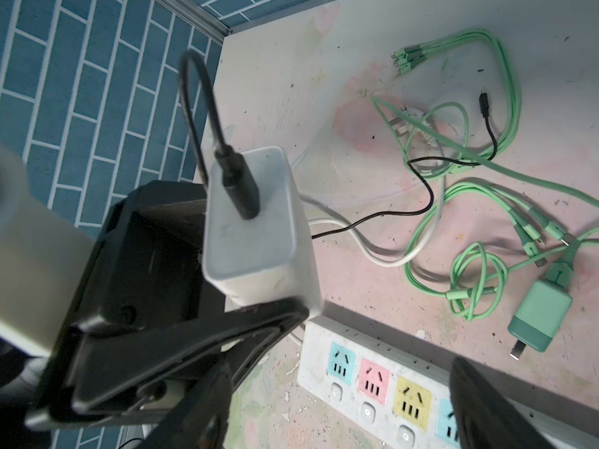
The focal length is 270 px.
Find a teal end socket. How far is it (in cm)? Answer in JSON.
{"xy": [533, 326], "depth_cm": 20.7}
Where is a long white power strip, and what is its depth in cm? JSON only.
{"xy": [379, 385], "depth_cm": 28.2}
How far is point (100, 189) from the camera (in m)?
0.552
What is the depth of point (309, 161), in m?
0.422
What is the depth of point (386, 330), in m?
0.316
